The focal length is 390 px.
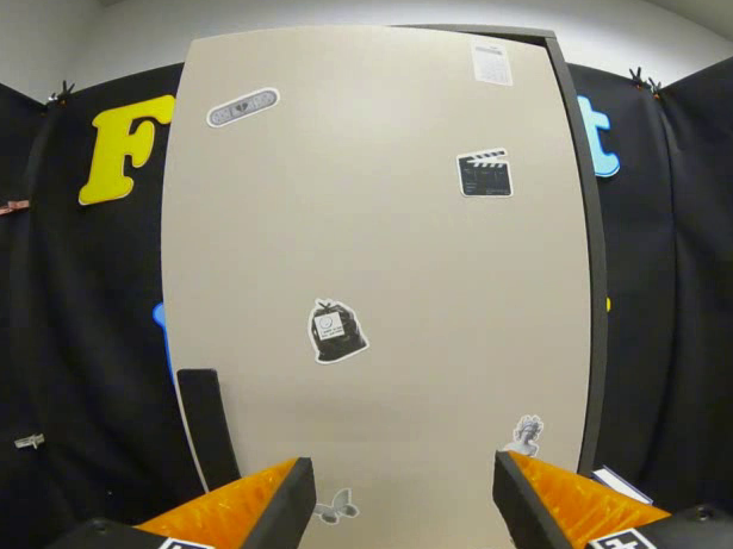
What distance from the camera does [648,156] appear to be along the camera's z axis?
0.916 meters

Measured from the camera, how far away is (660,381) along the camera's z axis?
888mm

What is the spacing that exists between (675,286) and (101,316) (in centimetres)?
157.9

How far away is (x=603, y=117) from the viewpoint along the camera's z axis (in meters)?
0.922

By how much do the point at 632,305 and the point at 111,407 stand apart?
1421mm

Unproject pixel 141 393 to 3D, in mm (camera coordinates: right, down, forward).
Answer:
(-552, 317, 793)

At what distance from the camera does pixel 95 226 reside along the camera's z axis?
851 millimetres

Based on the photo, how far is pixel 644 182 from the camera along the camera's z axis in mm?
914

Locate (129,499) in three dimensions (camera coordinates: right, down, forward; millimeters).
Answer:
(-681, 692, 755)

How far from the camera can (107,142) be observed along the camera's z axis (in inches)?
34.38

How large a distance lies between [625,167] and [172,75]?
1.350 meters

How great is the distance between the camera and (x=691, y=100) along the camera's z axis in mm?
773

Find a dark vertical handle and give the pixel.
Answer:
(207, 426)

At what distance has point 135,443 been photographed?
30.47 inches

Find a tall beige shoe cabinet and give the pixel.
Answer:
[379,328]

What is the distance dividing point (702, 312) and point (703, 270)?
0.456 ft
